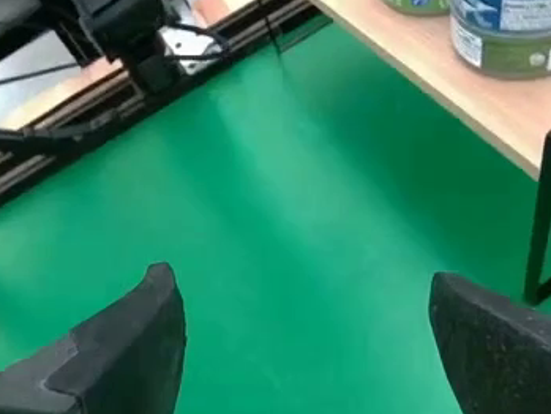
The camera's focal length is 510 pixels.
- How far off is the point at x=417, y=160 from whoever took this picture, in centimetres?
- I'd estimate 47.5 cm.
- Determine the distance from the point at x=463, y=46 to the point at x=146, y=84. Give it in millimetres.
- It's about 412 mm.
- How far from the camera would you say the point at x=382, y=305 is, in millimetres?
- Roughly 406 mm from the viewpoint.
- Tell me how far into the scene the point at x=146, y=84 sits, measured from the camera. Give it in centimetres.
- The point at x=146, y=84 sits about 61.6 cm away.
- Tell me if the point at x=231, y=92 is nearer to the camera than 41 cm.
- no
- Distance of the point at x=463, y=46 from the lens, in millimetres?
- About 310 mm.
